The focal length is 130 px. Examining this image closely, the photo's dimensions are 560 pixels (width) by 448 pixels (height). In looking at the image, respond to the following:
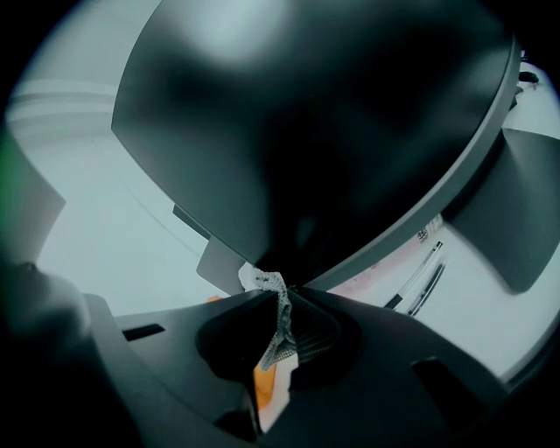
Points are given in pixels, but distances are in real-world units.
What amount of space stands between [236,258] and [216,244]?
53 millimetres

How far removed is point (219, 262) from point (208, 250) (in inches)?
1.51

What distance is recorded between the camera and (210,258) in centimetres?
28.9

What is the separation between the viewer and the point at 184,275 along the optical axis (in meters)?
0.519

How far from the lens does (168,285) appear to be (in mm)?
435

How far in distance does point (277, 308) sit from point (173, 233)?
81.3 cm

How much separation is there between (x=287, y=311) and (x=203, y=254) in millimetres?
280

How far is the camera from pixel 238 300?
75 mm

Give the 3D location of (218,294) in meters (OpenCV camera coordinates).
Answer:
(-0.319, 0.350, 0.567)

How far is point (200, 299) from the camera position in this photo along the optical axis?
1.622 feet

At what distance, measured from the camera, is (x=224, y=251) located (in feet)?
0.883

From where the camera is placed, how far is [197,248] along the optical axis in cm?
67.0

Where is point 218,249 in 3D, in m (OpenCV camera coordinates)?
(-0.142, 0.058, 0.270)

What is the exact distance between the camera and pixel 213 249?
0.273 metres

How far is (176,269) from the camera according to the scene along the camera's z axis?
0.510 metres

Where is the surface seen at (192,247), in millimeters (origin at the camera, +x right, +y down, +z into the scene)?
(-506, 135, 653)
